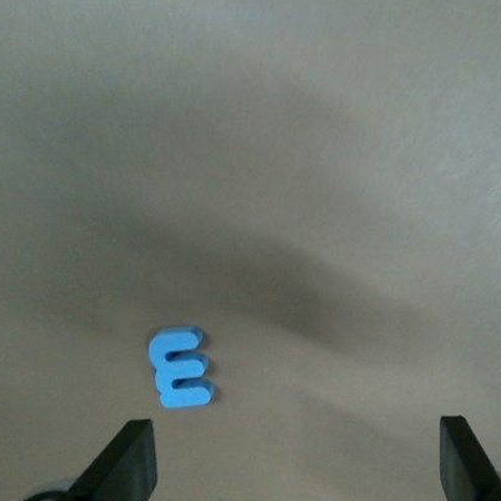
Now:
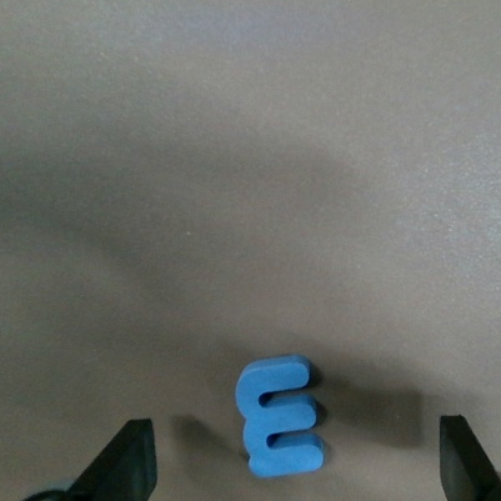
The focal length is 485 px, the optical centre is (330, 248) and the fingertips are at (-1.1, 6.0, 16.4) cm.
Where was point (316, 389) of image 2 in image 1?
[205, 348]
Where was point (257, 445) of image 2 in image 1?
[165, 387]
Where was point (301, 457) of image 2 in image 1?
[195, 396]
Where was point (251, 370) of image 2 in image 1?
[160, 336]
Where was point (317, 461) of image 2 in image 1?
[206, 398]
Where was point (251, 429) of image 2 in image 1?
[160, 376]
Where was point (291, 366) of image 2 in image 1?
[188, 335]
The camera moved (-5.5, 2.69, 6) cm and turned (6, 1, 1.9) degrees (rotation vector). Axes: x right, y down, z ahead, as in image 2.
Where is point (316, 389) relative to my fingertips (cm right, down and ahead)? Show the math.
Match in image 1: (205, 348)
Lens distortion: small
Without the rotation = (205, 348) rotated by (-6, -1, -1.9) degrees = (197, 407)
Shift in x = 197 − 316 = -119 px
Pixels from centre = 197 − 330 = -133 px
Depth = (focal length × move right − pixels from centre × move ahead) / shift = (485 × (-5.5) − (-133) × 6) / (-119) = (-2667.5 − (-798)) / (-119) = -1869.5 / (-119) = 15.7 cm
Right of the camera = (x − centre x) × depth / focal length = (316 − 330) × 15.7 / 485 = -0.5 cm
Down from the camera = (y − centre y) × depth / focal length = (389 − 248) × 15.7 / 485 = 4.6 cm
From the fingertips = (right, down, depth) − fingertips = (-0.5, 4.6, 15.7) − (-1.1, 6.0, 16.4) = (0.6, -1.4, -0.7) cm
Between the fingers? maybe
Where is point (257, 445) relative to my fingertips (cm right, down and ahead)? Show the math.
Match in image 1: (165, 387)
Lens distortion: small
Without the rotation = (165, 387) rotated by (-6, -1, -1.9) degrees = (155, 451)
Shift in x = 155 − 257 = -102 px
Pixels from centre = 155 − 330 = -175 px
Depth = (focal length × move right − pixels from centre × move ahead) / shift = (485 × (-5.5) − (-175) × 6) / (-102) = (-2667.5 − (-1050)) / (-102) = -1617.5 / (-102) = 15.9 cm
Right of the camera = (x − centre x) × depth / focal length = (257 − 330) × 15.9 / 485 = -2.4 cm
Down from the camera = (y − centre y) × depth / focal length = (445 − 248) × 15.9 / 485 = 6.5 cm
From the fingertips = (right, down, depth) − fingertips = (-2.4, 6.5, 15.9) − (-1.1, 6.0, 16.4) = (-1.3, 0.5, -0.5) cm
Between the fingers? yes
